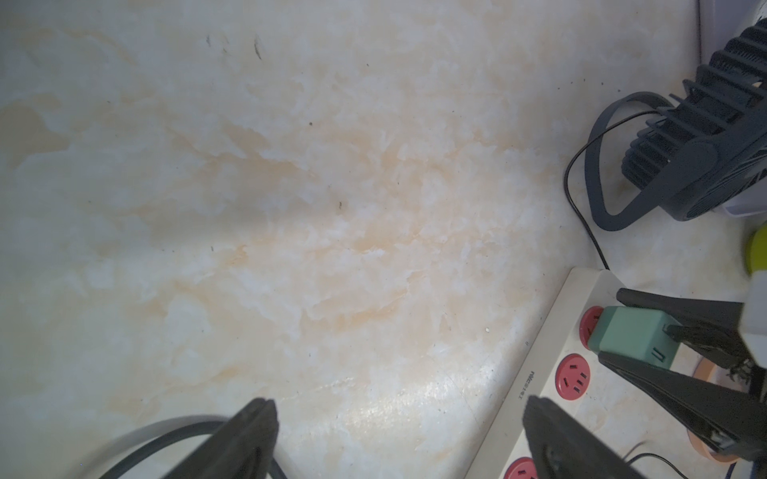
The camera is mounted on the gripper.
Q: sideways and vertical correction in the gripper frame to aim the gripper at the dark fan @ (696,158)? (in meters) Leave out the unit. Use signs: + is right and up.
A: (0.208, 0.059)
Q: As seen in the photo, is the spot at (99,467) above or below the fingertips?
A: Below.
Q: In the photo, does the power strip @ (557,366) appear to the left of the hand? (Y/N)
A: N.
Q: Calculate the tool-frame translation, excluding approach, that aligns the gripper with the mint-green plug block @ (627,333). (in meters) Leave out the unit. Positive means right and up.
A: (0.174, -0.052)
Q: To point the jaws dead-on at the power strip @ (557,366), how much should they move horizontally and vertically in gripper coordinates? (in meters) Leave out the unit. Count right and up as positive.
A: (0.138, -0.093)
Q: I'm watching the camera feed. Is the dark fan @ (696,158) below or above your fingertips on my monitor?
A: Above.
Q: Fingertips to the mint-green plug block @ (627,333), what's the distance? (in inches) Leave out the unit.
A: 7.9
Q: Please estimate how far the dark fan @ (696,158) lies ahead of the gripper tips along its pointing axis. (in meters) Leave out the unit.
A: 0.127
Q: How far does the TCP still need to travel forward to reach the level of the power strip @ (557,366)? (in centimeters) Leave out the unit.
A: 9.6
